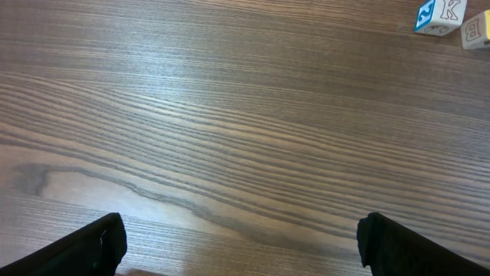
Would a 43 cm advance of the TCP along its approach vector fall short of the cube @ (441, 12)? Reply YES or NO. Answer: NO.
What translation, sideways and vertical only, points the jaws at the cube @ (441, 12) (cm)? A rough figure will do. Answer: 20 cm to the right, 8 cm up.
